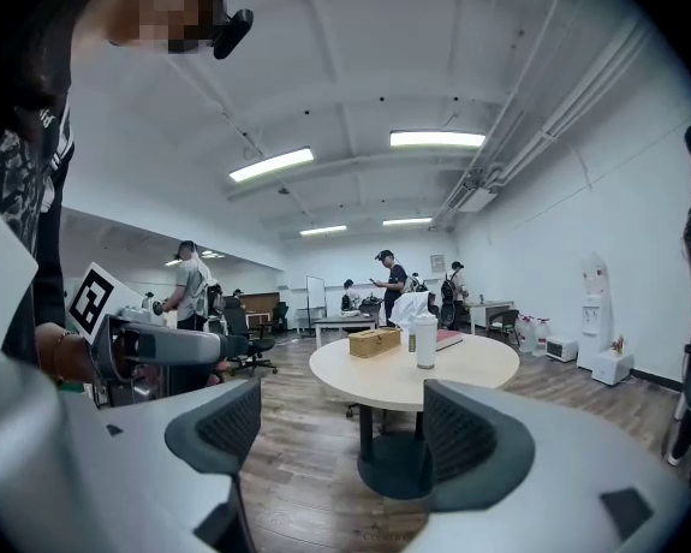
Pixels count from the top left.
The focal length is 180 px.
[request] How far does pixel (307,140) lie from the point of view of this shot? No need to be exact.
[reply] Approximately 2.7 m.
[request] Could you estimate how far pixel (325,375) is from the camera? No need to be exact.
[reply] Somewhere near 0.6 m.
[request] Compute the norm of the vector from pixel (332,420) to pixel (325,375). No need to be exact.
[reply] About 1.1 m apart.
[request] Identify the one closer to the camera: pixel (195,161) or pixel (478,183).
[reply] I'd say pixel (195,161).
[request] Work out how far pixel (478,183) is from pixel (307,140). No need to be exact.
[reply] Close to 3.3 m.
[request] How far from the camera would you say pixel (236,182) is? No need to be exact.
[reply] About 3.3 m from the camera.
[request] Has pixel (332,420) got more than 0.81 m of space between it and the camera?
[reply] yes
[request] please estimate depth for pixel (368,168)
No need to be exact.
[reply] 3.2 m or so.
